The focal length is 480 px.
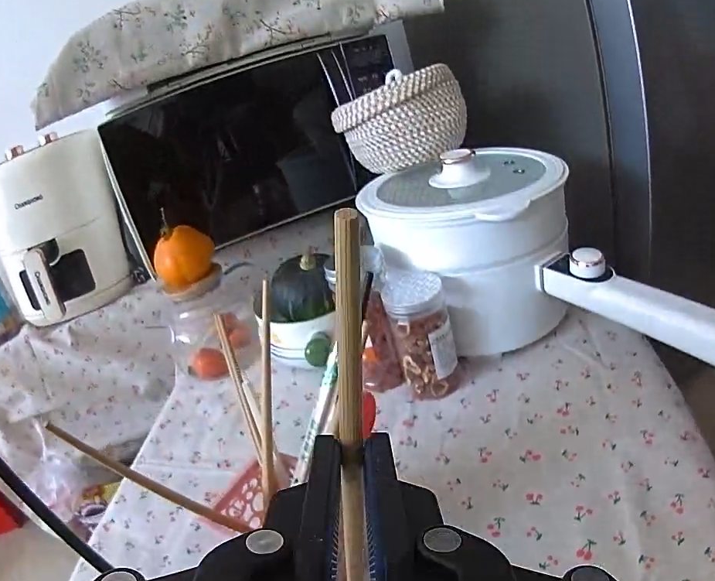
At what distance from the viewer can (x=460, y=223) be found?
0.42m

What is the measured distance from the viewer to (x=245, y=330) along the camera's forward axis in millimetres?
650

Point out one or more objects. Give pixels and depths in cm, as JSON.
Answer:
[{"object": "cherry-print tablecloth", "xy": [545, 456], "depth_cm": 37.1}, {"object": "pink utensil holder", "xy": [250, 491], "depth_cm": 31.2}, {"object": "white pot", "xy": [474, 246], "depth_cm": 42.9}, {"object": "wooden chopstick", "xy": [346, 324], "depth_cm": 11.4}]

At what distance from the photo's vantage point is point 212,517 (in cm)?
27.6

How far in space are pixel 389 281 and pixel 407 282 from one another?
0.059ft

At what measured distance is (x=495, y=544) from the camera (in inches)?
12.21

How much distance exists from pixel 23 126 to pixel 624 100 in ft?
3.46

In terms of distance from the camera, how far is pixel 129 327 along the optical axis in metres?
0.72

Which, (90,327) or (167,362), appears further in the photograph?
(167,362)

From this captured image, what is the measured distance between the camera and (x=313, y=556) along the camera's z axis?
7.3 cm

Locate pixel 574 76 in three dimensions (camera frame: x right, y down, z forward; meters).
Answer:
(0.300, -0.302, 0.568)

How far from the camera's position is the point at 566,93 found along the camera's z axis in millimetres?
597

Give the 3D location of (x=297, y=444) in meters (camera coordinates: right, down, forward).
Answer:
(-0.061, 0.156, 0.464)

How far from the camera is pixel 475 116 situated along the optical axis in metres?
0.84

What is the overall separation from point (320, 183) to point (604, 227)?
1.425ft

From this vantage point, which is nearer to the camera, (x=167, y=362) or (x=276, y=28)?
(x=276, y=28)

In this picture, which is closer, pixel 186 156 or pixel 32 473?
pixel 186 156

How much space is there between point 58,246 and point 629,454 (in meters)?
0.80
